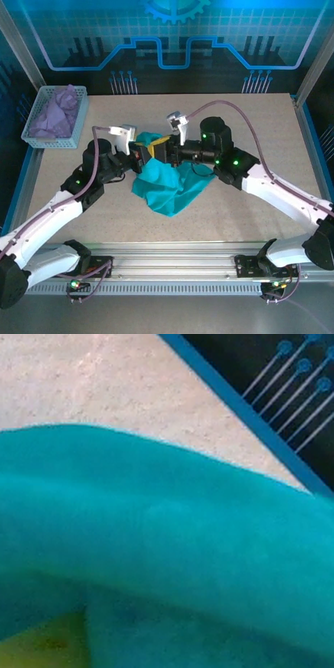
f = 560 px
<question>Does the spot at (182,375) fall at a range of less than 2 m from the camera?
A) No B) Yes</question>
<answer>B</answer>
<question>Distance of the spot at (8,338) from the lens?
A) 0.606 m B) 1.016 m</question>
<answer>A</answer>
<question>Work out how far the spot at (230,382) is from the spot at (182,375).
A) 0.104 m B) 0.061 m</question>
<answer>A</answer>
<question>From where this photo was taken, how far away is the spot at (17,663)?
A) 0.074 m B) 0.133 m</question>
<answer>A</answer>
